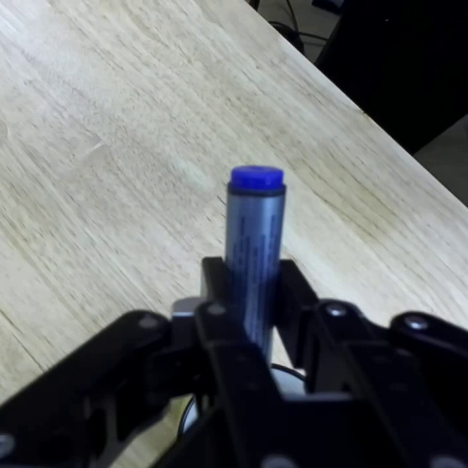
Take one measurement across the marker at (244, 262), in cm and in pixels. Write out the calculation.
True size: about 1.7 cm
Opposite edges: (225, 261), (278, 266)
Apparent size = sqrt((278 - 225)^2 + (266 - 261)^2) = 53 px
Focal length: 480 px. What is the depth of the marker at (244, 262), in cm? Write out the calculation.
Distance from the camera = focal length * true size / apparent size = 480 * 1.7 / 53 = 15.4 cm
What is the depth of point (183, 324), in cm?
12.9
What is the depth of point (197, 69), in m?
0.420
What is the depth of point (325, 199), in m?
0.395
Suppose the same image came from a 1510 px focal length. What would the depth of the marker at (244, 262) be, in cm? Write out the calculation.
Distance from the camera = focal length * true size / apparent size = 1510 * 1.7 / 53 = 48.4 cm
